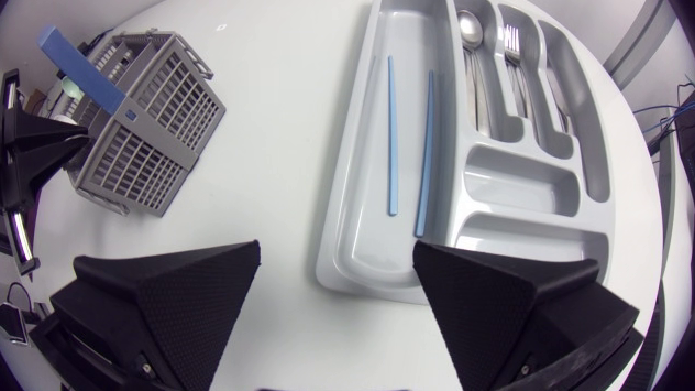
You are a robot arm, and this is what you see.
Determine whether the point at (143, 107) is located at a distance greater than 0.07 metres from the camera.
A. Yes B. No
Answer:
A
Distance of the point at (332, 84) relative to the point at (353, 321)?
A. 0.14 metres B. 0.23 metres C. 0.08 metres D. 0.37 metres
Answer:
B
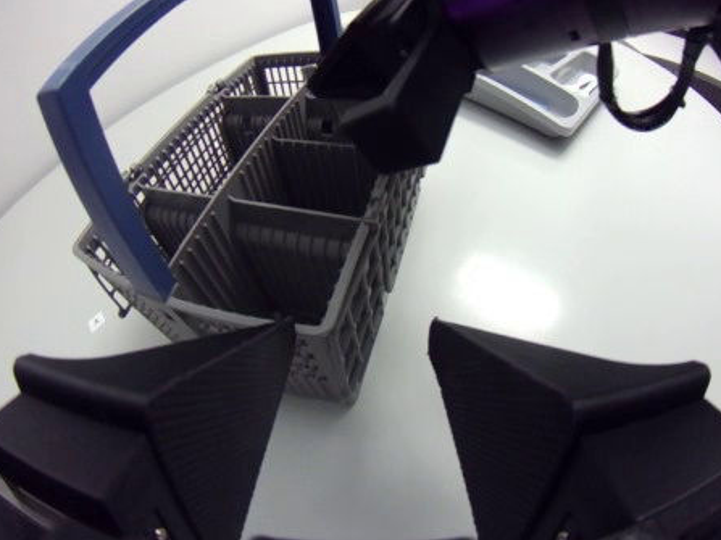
Determine whether the point at (171, 120) is located at a distance greater than 0.8 metres from the camera.
A. No B. Yes
Answer:
A
Distance of the point at (128, 21) relative to the point at (579, 120)?
A. 0.26 metres B. 0.41 metres
Answer:
B
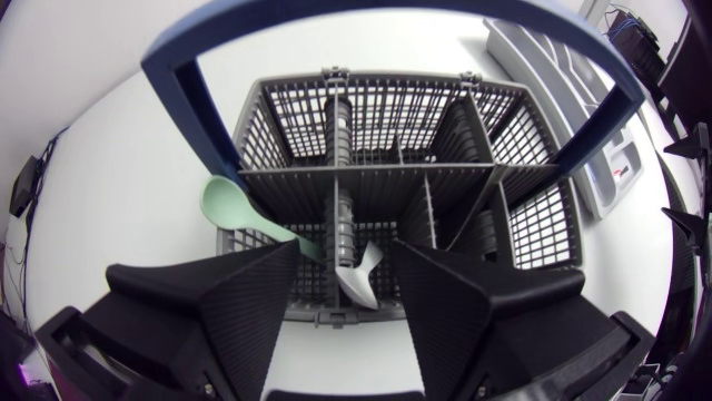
Determine whether the point at (275, 129) is located at a distance greater than 0.46 metres from the camera.
A. Yes B. No
Answer:
B
Distance of the point at (314, 28) relative to the point at (486, 182)?
A. 0.39 metres B. 0.26 metres
Answer:
A
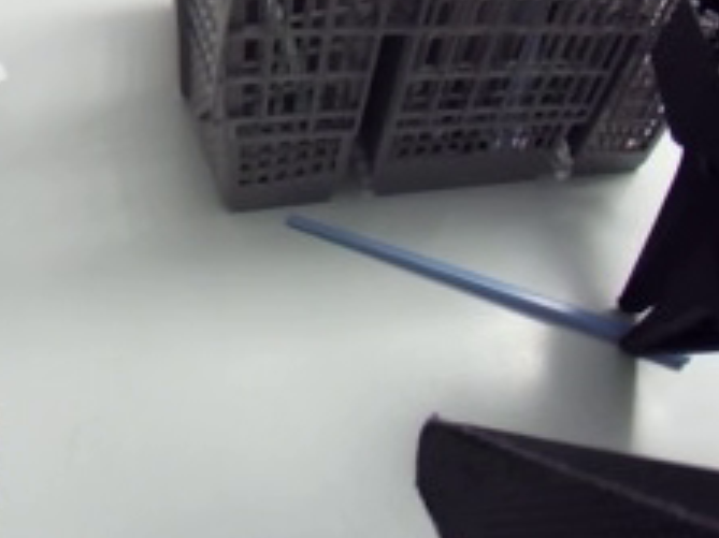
Determine whether the point at (407, 88) is located at a distance greater than 0.6 metres from the camera.
A. No B. Yes
Answer:
A
Distance of the point at (407, 88) relative to the point at (394, 491)?
A. 0.28 metres B. 0.14 metres C. 0.58 metres D. 1.18 metres
Answer:
B
